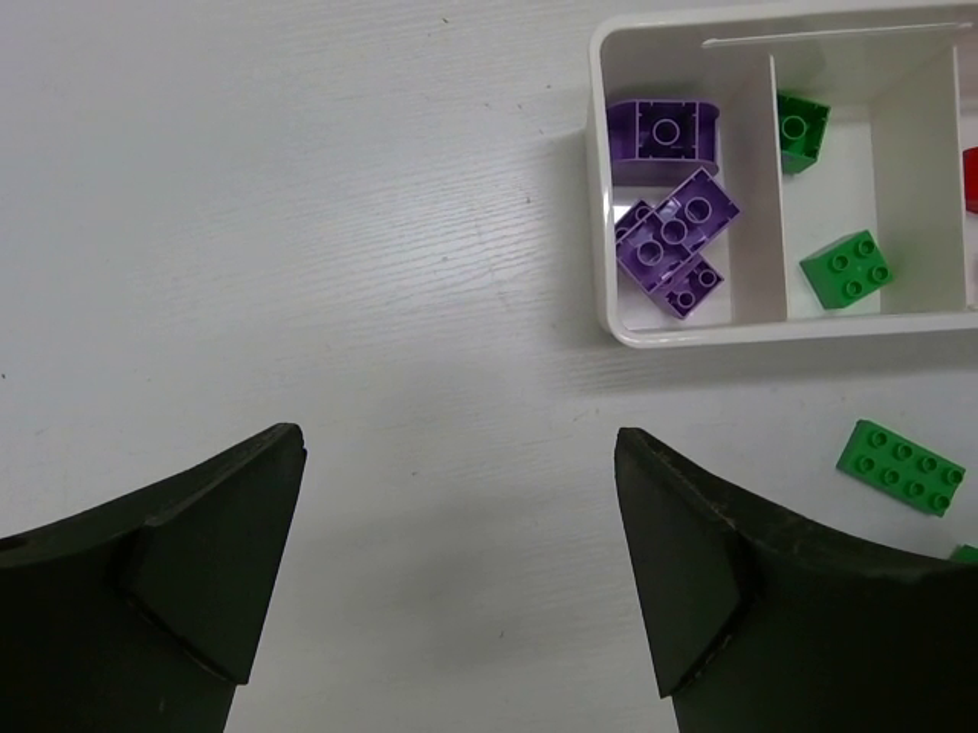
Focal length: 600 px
(1) If the robot picked up the green lego at (877, 457) and carried it over to the white tray at (880, 64), would it move up or down in the image?
Solution: Up.
(2) Is the green lego at (877, 457) less broad than 0.01 metres? Write 1 for yes and 0 for no.
Solution: 0
